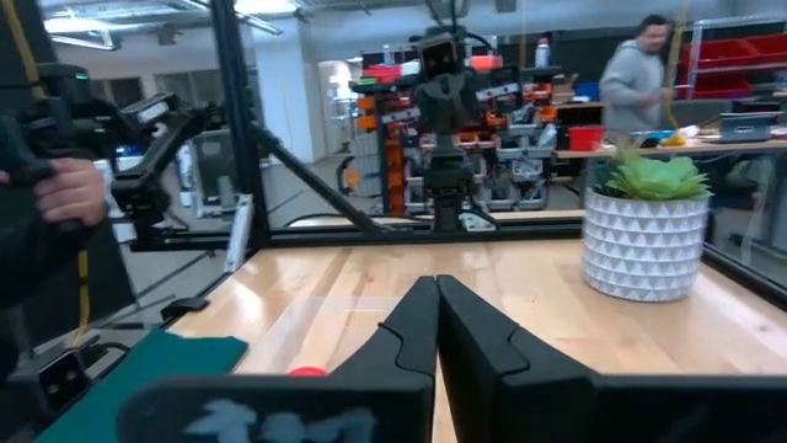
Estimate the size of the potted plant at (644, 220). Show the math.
True size ≈ 16.7 cm
Opposite edges: (633, 299), (653, 159)
Apparent size = sqrt((653 - 633)^2 + (299 - 159)^2) = 141 px
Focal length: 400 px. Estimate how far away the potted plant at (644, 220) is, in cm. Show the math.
Depth = focal length * true size / apparent size = 400 * 16.7 / 141 = 47.4 cm
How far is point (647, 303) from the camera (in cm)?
47.0
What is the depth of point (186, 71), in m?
4.405
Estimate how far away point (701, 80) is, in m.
3.326
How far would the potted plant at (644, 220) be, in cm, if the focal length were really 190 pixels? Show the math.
Depth = focal length * true size / apparent size = 190 * 16.7 / 141 = 22.5 cm
